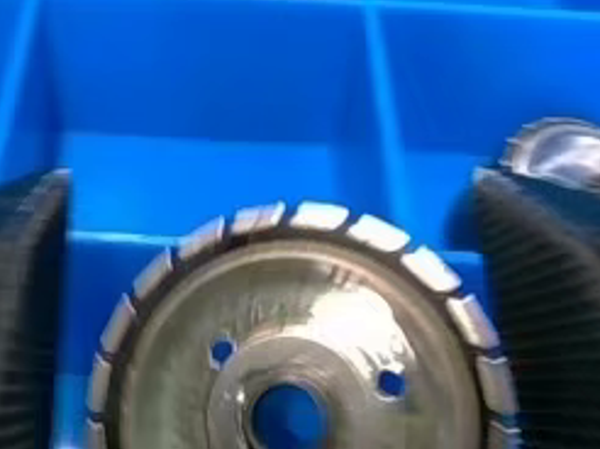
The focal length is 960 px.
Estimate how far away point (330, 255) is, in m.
0.097
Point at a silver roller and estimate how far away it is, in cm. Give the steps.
Position in the image: (303, 433)
Edges: (91, 425), (513, 425)
Size in the image = 513 - 91 = 422 px
Real size ≈ 4.0 cm
Distance = focal length × real size / size in the image = 960 × 4.0 / 422 = 9.1 cm
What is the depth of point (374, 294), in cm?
9.5
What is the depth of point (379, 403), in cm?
9.1
